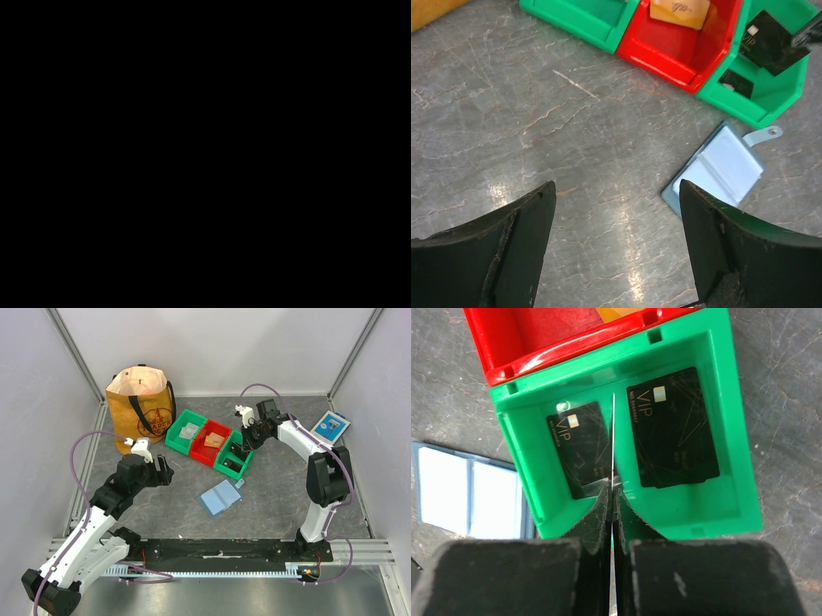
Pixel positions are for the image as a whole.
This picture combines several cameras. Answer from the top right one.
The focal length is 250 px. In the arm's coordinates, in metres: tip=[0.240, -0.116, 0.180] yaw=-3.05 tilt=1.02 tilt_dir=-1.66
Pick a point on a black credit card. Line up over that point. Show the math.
Black credit card: pixel (769, 42)
Where the gripper would land: (579, 187)
Offset right in the image ≈ 0.243 m
Offset up in the image ≈ 0.193 m
Image right, in the arm's axes = (cos(yaw), sin(yaw)) = (cos(-3.05), sin(-3.05)) = (-0.996, -0.091)
Image up, in the arm's axes = (-sin(yaw), cos(yaw)) = (0.091, -0.996)
Move = offset right × image right + offset up × image up = 0.243 × (-0.996, -0.091) + 0.193 × (0.091, -0.996) = (-0.224, -0.214) m
Goal = tip + move = (0.240, -0.116) + (-0.224, -0.214) = (0.016, -0.330) m
Distance to move = √((-0.224)² + (-0.214)²) = 0.310 m
Lined up already (within 0.02 m)? 0.310 ≥ 0.02, so no
